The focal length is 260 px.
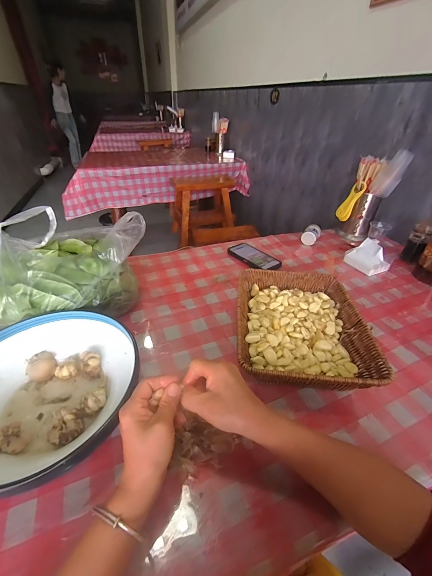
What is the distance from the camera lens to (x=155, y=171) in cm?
180.6

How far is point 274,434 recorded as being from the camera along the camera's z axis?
0.286 meters

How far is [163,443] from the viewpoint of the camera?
0.274m

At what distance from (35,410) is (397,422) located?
56.0cm

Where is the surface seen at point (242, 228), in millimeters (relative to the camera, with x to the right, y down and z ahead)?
(178, -407, 1744)

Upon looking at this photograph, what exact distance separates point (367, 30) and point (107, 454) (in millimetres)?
1434

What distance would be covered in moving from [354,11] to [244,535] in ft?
4.859

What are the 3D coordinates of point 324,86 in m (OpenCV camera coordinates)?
(0.474, -0.877, 1.115)

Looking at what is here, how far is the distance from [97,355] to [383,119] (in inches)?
45.19

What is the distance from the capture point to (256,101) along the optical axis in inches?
64.45

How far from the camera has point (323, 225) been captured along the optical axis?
126.4 cm

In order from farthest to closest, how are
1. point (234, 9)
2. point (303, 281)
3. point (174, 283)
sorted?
point (234, 9) → point (174, 283) → point (303, 281)

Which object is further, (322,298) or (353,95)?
(353,95)

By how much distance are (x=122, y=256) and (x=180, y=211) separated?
1.402 meters

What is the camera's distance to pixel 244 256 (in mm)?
781

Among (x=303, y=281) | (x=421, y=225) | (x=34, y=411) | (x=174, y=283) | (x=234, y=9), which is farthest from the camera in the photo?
(x=234, y=9)

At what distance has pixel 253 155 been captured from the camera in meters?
1.784

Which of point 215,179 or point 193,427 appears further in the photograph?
point 215,179

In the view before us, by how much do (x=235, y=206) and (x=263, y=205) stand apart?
1.795ft

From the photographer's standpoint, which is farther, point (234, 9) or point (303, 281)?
point (234, 9)

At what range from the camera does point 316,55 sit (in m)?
1.121

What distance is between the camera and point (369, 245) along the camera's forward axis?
2.518 feet

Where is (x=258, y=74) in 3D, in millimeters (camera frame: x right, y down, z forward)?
(260, -1308, 1567)
